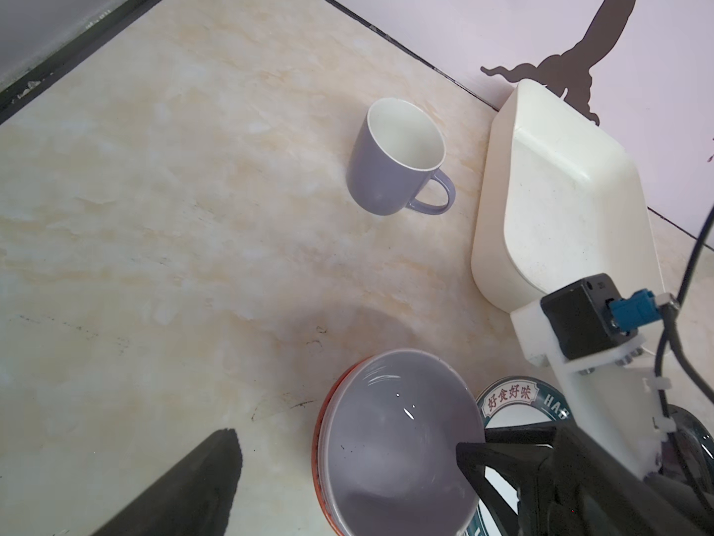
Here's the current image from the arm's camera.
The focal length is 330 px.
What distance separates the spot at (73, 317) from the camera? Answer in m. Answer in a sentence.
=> The estimated depth of the spot at (73, 317) from the camera is 0.258 m.
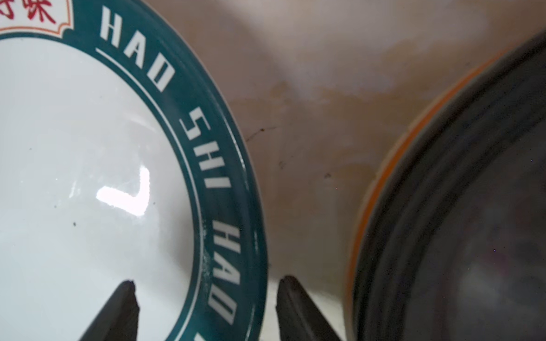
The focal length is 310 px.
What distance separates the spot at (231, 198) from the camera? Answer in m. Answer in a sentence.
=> The estimated depth of the spot at (231, 198) from the camera is 0.099 m.
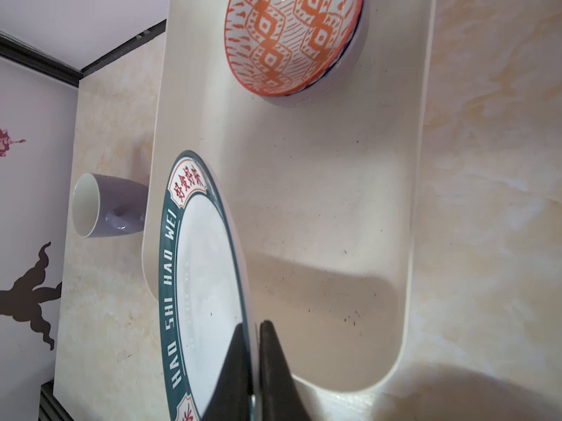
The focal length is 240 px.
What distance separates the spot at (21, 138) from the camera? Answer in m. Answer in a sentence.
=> The estimated depth of the spot at (21, 138) from the camera is 0.475 m.
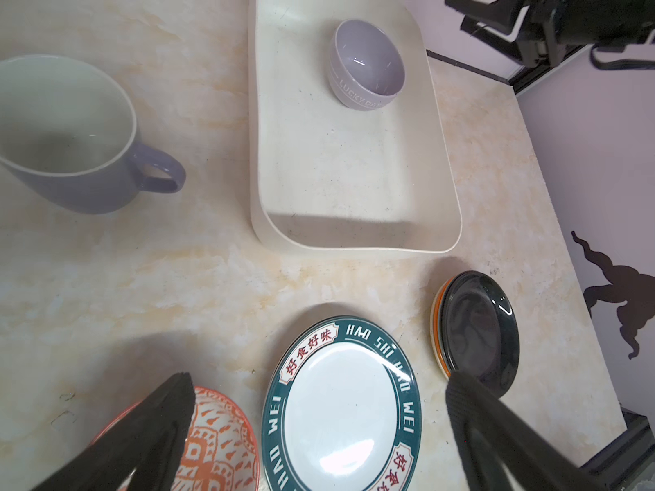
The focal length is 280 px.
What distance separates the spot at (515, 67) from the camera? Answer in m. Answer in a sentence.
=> The estimated depth of the spot at (515, 67) from the camera is 0.687 m.
